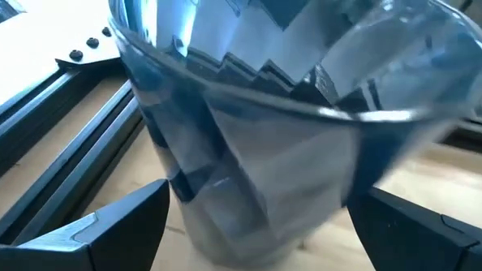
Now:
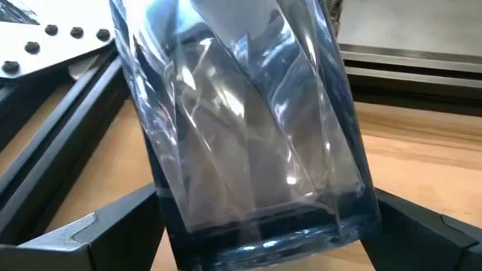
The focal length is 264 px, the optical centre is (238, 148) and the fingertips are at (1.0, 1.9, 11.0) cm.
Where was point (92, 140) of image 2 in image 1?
[135, 130]
